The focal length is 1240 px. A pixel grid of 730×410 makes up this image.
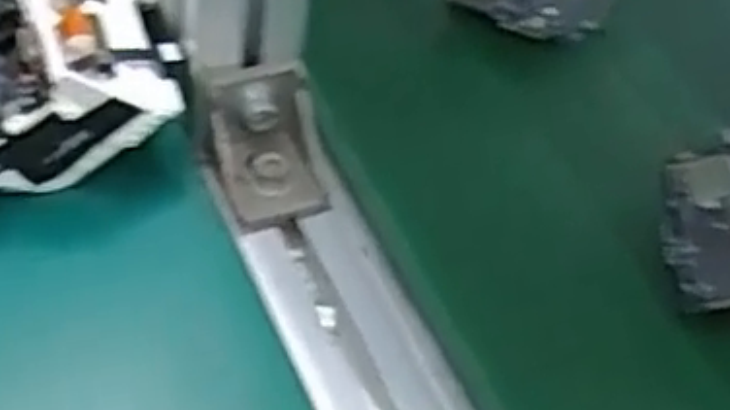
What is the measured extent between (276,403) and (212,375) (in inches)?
0.95

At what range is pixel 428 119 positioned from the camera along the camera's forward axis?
50.8 cm

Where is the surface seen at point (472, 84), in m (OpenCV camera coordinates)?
(0.045, -0.050, 0.513)

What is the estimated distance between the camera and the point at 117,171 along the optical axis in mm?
446

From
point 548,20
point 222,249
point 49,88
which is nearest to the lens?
point 49,88

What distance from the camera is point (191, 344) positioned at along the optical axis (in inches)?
17.12

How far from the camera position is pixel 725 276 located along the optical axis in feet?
1.401

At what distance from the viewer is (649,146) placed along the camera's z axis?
471mm

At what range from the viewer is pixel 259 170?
17.35 inches

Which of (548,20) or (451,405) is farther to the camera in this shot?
(548,20)

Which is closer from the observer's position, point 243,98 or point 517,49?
point 243,98

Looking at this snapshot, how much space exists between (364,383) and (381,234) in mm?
56

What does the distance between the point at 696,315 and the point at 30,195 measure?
0.238 metres

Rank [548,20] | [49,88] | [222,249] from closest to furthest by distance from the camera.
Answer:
[49,88] < [222,249] < [548,20]

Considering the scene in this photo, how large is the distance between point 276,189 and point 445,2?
130 mm

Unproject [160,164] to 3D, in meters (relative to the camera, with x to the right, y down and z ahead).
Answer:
(-0.075, -0.015, 0.451)

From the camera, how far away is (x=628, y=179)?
18.46 inches

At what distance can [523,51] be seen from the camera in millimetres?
514

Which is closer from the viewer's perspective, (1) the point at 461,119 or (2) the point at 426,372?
(2) the point at 426,372

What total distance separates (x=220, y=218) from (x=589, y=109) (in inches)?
6.08

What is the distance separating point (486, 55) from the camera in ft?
1.700

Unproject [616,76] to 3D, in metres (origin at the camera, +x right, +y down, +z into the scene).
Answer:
(0.099, -0.051, 0.491)

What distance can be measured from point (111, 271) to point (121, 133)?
0.049 meters
